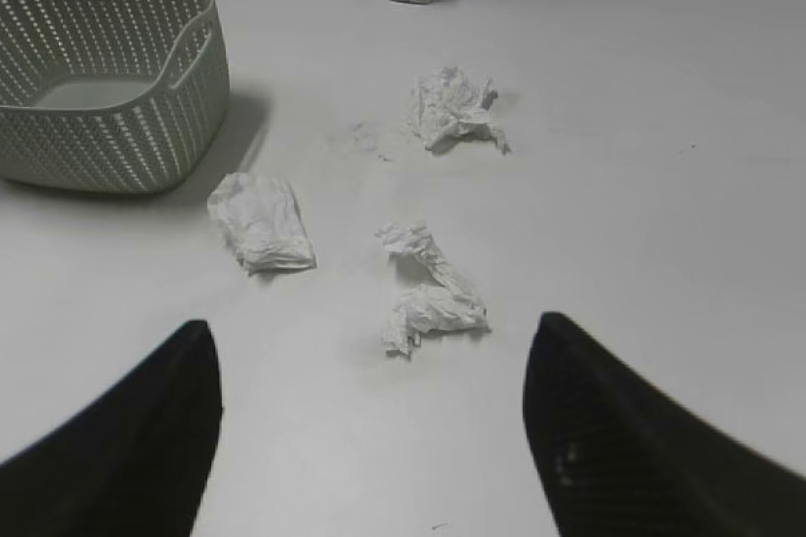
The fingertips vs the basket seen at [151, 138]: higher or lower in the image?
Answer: lower
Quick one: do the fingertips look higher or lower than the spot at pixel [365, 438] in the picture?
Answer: higher
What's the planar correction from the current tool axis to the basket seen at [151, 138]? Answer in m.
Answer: 0.135 m left / 0.044 m down
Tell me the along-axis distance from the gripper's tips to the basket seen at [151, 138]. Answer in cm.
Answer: about 30.7 cm
